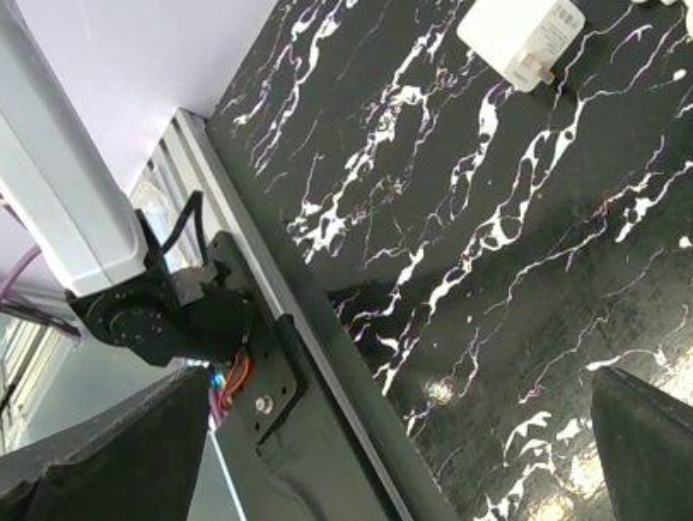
So how far is point (x=553, y=344) from point (x=541, y=260)? Answer in cm.
4.9 cm
So how far is point (x=311, y=279) from point (x=608, y=362)? Answer in cm.
25.6 cm
So how far is point (x=495, y=17) from point (x=656, y=40)? Answer in cm.
9.4 cm
Report the depth value at point (x=608, y=362). Answer in cm.
32.7 cm
quick check: point (x=687, y=313) or point (x=311, y=279) closer to cam?
Point (x=687, y=313)
i need the depth for point (x=553, y=344)
Answer in cm.
35.3 cm
Let me know the depth of point (x=541, y=260). Answer in cm.
37.1 cm
